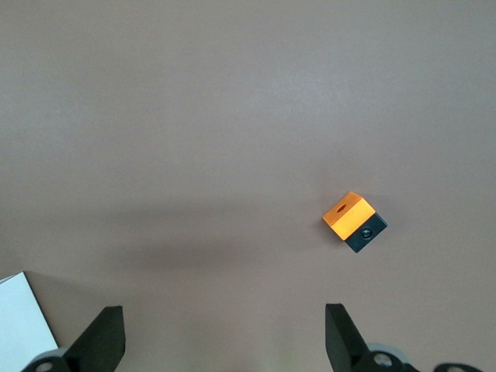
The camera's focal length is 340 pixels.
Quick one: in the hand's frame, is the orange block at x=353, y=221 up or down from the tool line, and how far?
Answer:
Down: 0.048m.
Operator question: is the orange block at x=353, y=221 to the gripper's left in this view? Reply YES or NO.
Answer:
NO
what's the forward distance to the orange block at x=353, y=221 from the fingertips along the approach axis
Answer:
Approx. 0.398m.
